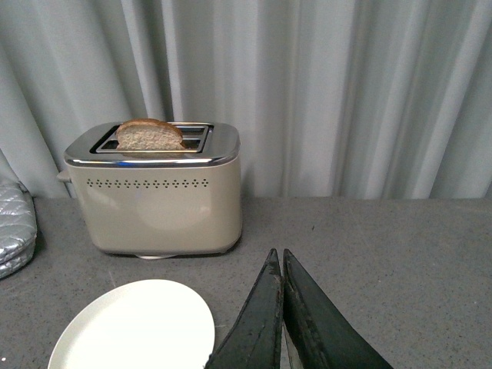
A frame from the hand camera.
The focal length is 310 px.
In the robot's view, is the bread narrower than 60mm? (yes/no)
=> yes
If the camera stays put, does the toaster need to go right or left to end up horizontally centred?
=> right
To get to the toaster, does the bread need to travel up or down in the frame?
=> down
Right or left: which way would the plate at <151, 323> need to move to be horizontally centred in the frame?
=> right
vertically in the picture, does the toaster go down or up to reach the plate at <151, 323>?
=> down
